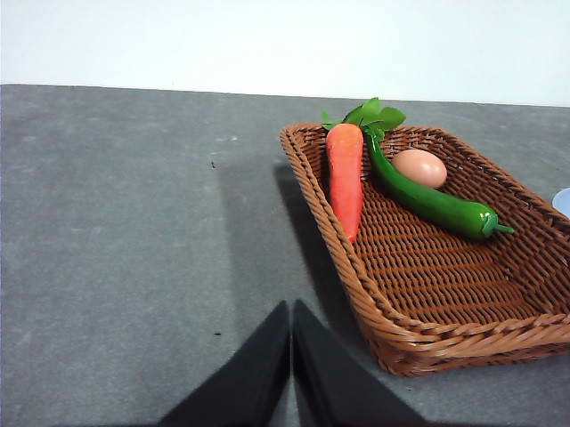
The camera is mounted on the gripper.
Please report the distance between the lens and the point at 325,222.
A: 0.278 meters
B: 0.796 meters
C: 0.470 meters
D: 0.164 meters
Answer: A
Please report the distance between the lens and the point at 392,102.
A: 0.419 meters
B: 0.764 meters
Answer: B
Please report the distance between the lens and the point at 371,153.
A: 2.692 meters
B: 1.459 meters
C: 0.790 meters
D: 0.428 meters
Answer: D
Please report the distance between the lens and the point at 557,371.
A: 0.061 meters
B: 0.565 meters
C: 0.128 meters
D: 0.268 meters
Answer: D
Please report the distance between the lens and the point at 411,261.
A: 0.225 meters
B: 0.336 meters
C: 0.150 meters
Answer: B
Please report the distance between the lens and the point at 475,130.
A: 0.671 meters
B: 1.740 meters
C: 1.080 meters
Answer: A
